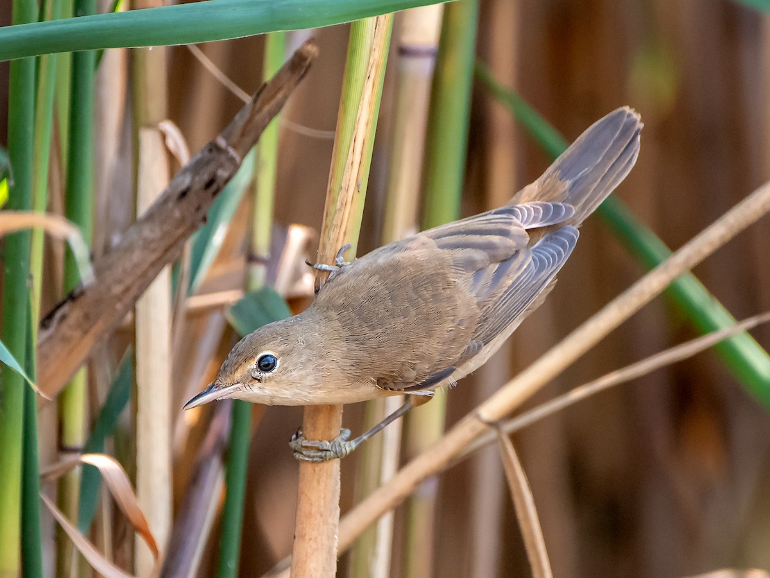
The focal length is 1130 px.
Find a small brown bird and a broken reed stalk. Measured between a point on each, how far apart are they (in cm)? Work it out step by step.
Small brown bird: pixel (428, 298), depth ≈ 28.2 cm
Broken reed stalk: pixel (158, 234), depth ≈ 27.2 cm
Gap in the image plane ≈ 6.7 cm
Depth gap = 28.2 - 27.2 = 1.0 cm
Distance = √(gap in the image plane² + depth gap²) = √(6.7² + 1.0²) = 6.8 cm
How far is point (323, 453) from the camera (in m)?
0.254
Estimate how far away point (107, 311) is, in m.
0.276
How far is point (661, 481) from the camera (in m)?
0.399
